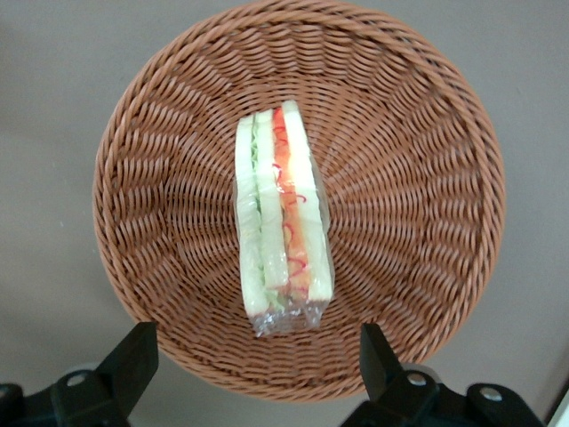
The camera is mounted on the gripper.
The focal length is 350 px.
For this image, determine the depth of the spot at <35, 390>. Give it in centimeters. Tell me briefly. 34.5 cm or so.
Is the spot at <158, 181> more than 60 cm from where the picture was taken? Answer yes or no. No.
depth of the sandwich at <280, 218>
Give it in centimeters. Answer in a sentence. The camera is 19.7 cm from the sandwich at <280, 218>.
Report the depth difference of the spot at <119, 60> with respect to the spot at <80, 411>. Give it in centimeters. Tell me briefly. Around 19.1 cm deeper.
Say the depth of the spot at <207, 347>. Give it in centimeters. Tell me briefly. Approximately 28.4 cm.
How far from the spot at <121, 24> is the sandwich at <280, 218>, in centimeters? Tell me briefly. 21.5 cm
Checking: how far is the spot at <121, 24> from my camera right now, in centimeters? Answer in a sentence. It's about 27.3 cm away.
